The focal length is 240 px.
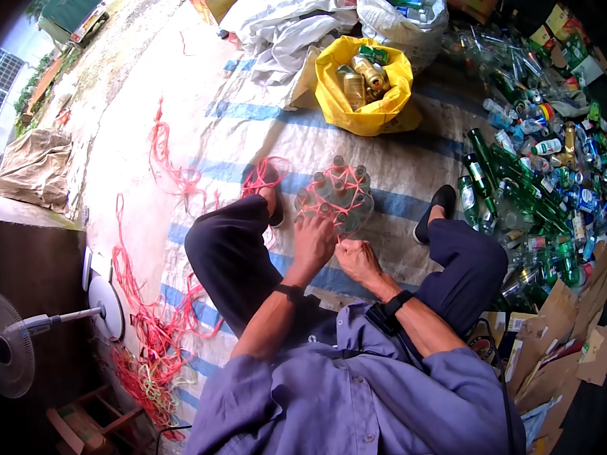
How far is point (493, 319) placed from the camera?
583mm

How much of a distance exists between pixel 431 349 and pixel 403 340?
90 millimetres

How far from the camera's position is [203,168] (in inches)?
36.76

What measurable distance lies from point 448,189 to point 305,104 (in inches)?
26.52

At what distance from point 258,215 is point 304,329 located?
12.16 inches

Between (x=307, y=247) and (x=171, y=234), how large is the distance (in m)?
0.726

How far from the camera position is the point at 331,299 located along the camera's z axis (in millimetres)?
800

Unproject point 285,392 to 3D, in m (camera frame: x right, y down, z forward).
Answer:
(-0.023, 0.191, 0.223)

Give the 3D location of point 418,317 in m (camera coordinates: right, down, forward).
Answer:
(0.199, 0.156, 0.351)

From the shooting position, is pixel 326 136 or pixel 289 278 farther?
pixel 326 136

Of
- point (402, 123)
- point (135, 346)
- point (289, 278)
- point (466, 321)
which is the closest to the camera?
point (466, 321)

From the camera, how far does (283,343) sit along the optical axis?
0.396 meters

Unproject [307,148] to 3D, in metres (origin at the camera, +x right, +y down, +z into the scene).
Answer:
(0.015, -0.303, 0.872)

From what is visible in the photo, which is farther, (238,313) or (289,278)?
(289,278)

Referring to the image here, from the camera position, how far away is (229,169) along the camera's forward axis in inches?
36.65

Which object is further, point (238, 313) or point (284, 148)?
point (284, 148)

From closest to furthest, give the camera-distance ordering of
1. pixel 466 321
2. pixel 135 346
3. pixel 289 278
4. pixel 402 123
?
pixel 466 321
pixel 289 278
pixel 402 123
pixel 135 346

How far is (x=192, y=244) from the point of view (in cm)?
42.4

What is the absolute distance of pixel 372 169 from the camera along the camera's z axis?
2.712ft

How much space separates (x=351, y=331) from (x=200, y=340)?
0.773 m

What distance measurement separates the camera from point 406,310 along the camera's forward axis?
1.222ft

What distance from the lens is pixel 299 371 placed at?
0.277 meters

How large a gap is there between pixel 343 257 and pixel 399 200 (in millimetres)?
438
